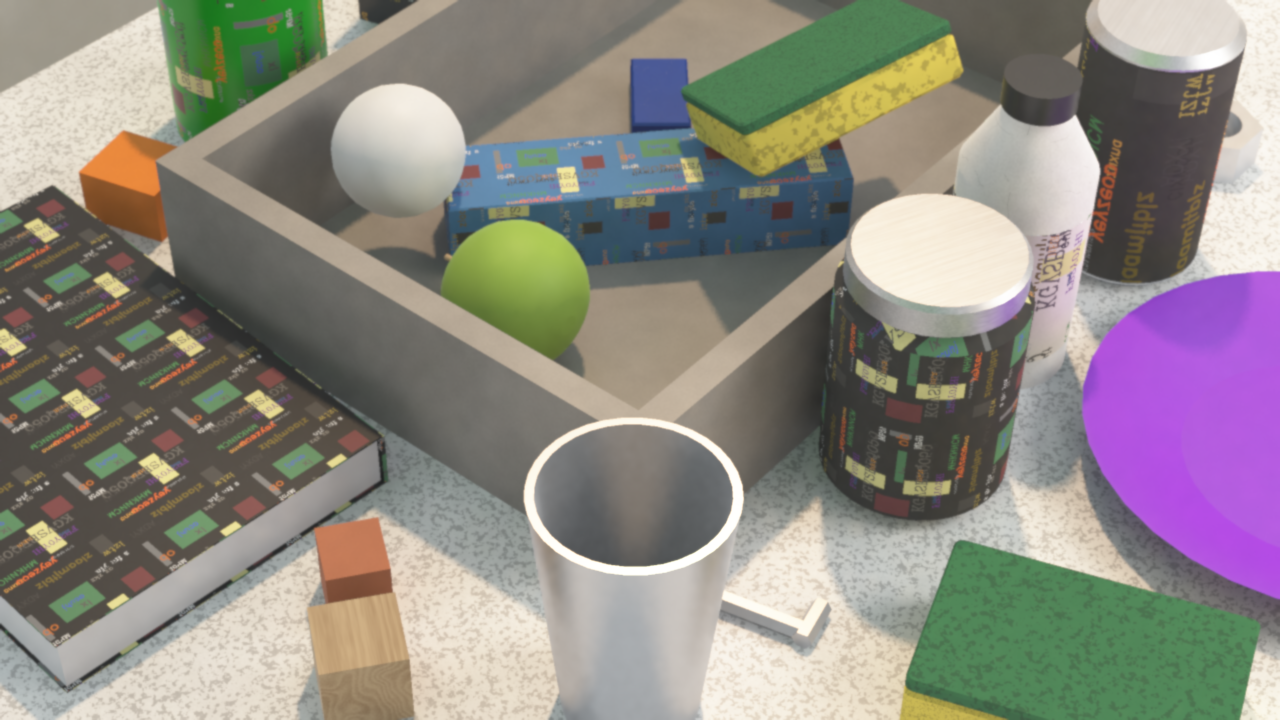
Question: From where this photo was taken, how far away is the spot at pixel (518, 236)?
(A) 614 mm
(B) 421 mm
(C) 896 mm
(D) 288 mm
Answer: (C)

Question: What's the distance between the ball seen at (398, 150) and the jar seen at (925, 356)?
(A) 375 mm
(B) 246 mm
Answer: (B)

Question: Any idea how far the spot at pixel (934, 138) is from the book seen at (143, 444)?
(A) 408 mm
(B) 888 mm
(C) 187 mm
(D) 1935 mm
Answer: (A)

